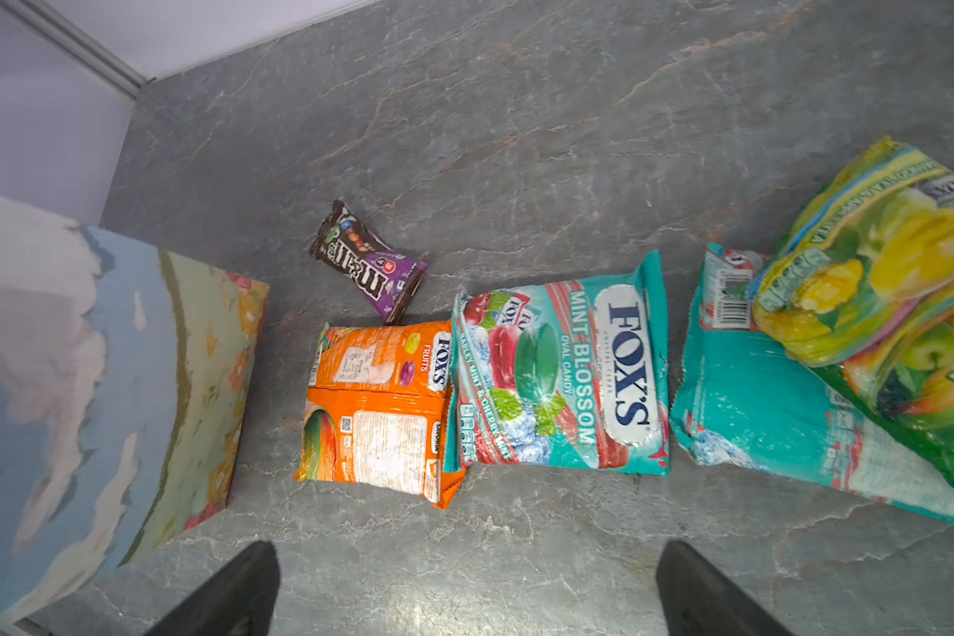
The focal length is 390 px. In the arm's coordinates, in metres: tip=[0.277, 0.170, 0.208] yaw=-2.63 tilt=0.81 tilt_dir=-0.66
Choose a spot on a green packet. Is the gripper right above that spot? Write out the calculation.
Green packet: at (888, 289)
Where the gripper would land: (572, 497)
Offset right in the image ~ 0.161 m
Offset up in the image ~ 0.099 m
Image right, in the arm's axes = (cos(yaw), sin(yaw)) = (cos(-2.63), sin(-2.63)) = (-0.872, -0.490)
Image up, in the arm's axes = (-sin(yaw), cos(yaw)) = (0.490, -0.872)
Move = offset right * image right + offset up * image up = 0.161 * (-0.872, -0.490) + 0.099 * (0.490, -0.872) = (-0.092, -0.165) m
Target = tip + move = (0.277, 0.170) + (-0.092, -0.165) = (0.185, 0.005) m
Distance to move = sqrt((-0.092)**2 + (-0.165)**2) = 0.189 m
Lined up (within 0.02 m)? 0.189 >= 0.02, so no
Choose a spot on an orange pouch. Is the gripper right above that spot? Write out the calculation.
Orange pouch: at (376, 433)
Where the gripper would land: (572, 497)
Offset right in the image ~ -0.137 m
Offset up in the image ~ 0.040 m
Image right, in the arm's axes = (cos(yaw), sin(yaw)) = (cos(-2.63), sin(-2.63)) = (-0.872, -0.490)
Image up, in the arm's axes = (-sin(yaw), cos(yaw)) = (0.490, -0.872)
Move = offset right * image right + offset up * image up = -0.137 * (-0.872, -0.490) + 0.040 * (0.490, -0.872) = (0.139, 0.032) m
Target = tip + move = (0.277, 0.170) + (0.139, 0.032) = (0.416, 0.202) m
Distance to move = sqrt(0.139**2 + 0.032**2) = 0.143 m
Lined up (within 0.02 m)? 0.143 >= 0.02, so no
